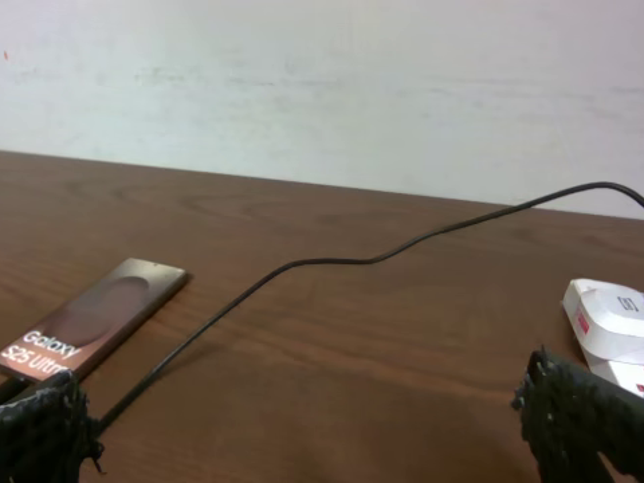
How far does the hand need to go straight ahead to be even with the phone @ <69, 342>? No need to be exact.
About 20 cm
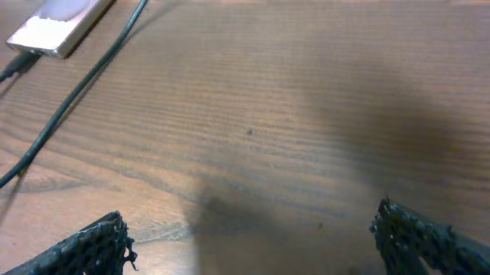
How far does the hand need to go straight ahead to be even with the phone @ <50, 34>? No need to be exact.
About 17 cm
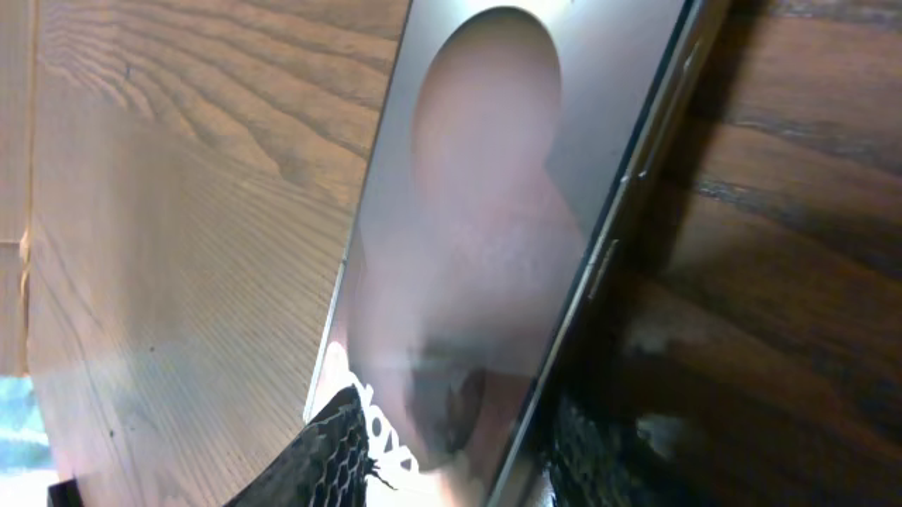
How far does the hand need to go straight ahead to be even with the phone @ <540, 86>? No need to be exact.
About 2 cm
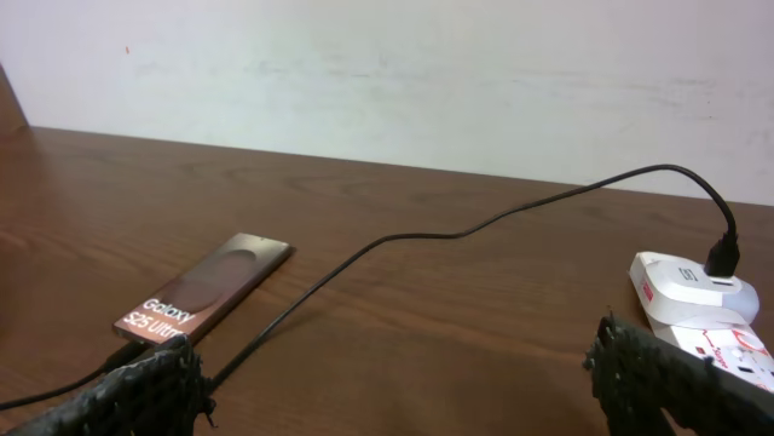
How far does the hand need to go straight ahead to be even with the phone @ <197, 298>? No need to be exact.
About 22 cm
